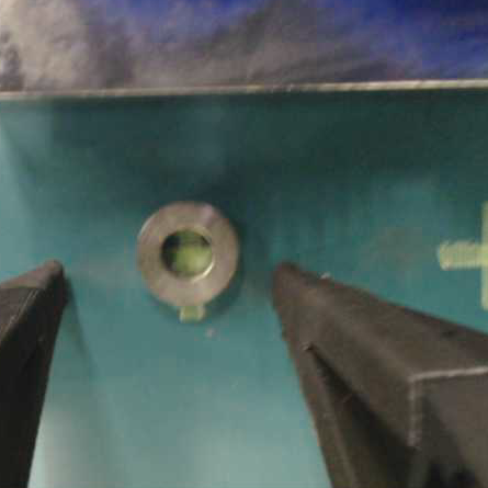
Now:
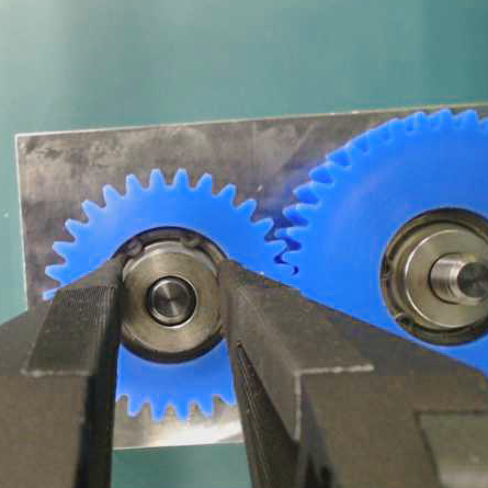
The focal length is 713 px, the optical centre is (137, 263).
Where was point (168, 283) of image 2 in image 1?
moved
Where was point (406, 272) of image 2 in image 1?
out of view
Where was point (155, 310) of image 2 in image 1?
moved
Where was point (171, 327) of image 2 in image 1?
moved
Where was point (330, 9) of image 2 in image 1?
out of view
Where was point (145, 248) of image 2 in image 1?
moved
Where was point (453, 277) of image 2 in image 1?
out of view
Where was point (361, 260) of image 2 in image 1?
out of view
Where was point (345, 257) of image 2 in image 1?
out of view
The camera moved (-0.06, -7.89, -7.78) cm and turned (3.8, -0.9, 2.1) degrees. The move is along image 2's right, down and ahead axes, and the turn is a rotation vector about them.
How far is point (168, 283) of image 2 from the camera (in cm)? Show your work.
Same point in image 1: it moved, so can't triangulate
Depth by eye ≈ 16.2 cm
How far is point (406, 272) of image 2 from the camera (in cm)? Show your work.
Same point in image 1: out of view, so can't triangulate
Depth by eye ≈ 17.1 cm
